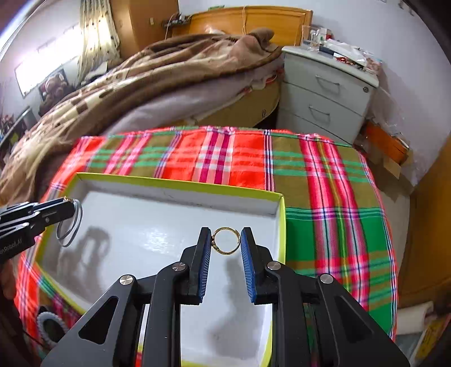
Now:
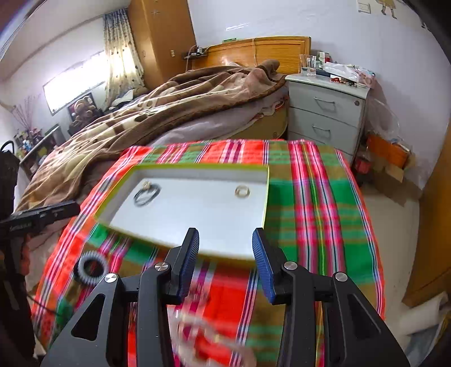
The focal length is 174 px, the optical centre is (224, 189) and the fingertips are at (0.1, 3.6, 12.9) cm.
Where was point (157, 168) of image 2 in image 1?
[104, 180]
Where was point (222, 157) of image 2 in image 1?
[200, 158]
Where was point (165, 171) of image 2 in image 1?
[114, 185]
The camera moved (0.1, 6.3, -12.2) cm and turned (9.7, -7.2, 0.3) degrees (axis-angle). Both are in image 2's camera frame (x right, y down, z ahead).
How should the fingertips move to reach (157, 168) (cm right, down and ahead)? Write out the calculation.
In image 1: (104, 180)
Lens distortion: noticeable, but triangulation still works here
With the camera's turn undone = (104, 180) rotated by (-9.7, 7.2, -0.3) degrees = (133, 210)
Shift in y = 210 - 168 = 42 px
Pixels from centre = 210 - 189 = 21 px
Depth = (focal length × move down - pixels from centre × move ahead) / shift = (174 × 6.3 - 21 × (-12.2)) / 42 = (1096.2 - (-256.2)) / 42 = 1352.4 / 42 = 32.2 cm
Right of the camera ≈ -13.0 cm
Down from the camera ≈ -4.2 cm
From the fingertips = (right, down, depth) - fingertips = (-13.0, -4.2, 32.2) - (0.1, 3.6, 12.9) = (-13.1, -7.8, 19.3) cm
Between the fingers? no
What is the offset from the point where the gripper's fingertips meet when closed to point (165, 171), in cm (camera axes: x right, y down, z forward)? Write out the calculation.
In image 1: (114, 185)
Lens distortion: noticeable, but triangulation still works here
With the camera's turn undone = (114, 185) rotated by (-9.7, 7.2, -0.3) degrees = (142, 214)
Shift in y = 214 - 171 = 43 px
Pixels from centre = 214 - 189 = 25 px
Depth = (focal length × move down - pixels from centre × move ahead) / shift = (174 × 6.3 - 25 × (-12.2)) / 43 = (1096.2 - (-305)) / 43 = 1401.2 / 43 = 32.6 cm
Right of the camera ≈ -11.5 cm
Down from the camera ≈ -3.6 cm
From the fingertips = (right, down, depth) - fingertips = (-11.5, -3.6, 32.6) - (0.1, 3.6, 12.9) = (-11.6, -7.2, 19.7) cm
Between the fingers? no
